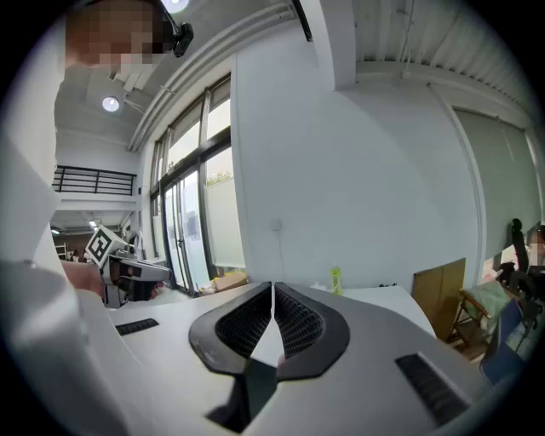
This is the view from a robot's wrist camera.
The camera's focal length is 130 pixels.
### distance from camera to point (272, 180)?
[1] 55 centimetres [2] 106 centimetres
[2]

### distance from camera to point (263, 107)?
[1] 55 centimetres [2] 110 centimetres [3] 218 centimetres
[2]

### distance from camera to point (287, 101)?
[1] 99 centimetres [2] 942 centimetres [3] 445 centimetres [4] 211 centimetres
[1]

